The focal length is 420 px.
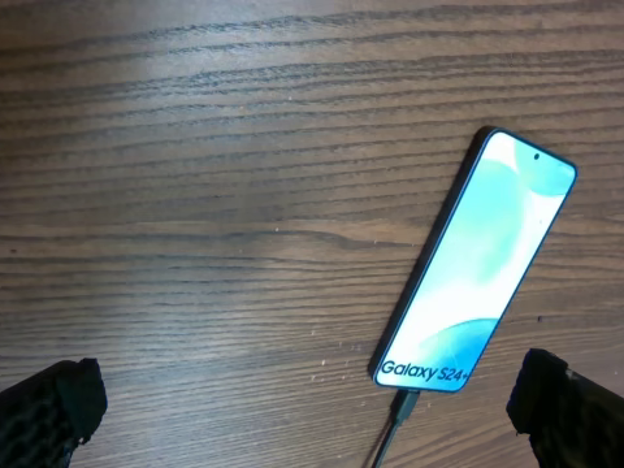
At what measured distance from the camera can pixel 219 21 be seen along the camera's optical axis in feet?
0.516

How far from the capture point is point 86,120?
0.152m

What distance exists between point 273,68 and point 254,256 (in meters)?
0.083

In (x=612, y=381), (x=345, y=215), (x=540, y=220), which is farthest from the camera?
(x=612, y=381)

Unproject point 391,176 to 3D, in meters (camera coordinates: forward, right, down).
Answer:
(0.211, 0.039, -0.029)

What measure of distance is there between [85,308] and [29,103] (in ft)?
0.278

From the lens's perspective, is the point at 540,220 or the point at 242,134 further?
the point at 540,220

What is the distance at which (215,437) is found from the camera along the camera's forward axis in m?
0.228

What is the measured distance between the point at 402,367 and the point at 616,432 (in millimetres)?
193

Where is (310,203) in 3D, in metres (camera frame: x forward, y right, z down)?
(0.200, -0.001, -0.014)

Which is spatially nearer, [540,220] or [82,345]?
[82,345]

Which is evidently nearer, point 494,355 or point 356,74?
point 356,74

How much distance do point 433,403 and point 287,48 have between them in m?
0.243

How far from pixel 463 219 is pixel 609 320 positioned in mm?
199

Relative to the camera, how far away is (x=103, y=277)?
174 millimetres

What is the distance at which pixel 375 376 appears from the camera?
24.9cm

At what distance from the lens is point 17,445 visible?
0.070 metres

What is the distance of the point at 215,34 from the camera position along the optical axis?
0.158 meters

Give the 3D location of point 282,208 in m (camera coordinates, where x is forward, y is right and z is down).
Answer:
(0.195, -0.014, -0.012)

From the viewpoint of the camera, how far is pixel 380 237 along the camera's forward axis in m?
0.222

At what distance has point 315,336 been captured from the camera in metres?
0.229

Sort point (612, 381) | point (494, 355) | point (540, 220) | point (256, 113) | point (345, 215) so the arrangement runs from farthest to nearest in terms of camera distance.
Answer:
point (612, 381) → point (494, 355) → point (540, 220) → point (345, 215) → point (256, 113)

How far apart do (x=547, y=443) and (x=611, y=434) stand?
0.021 m
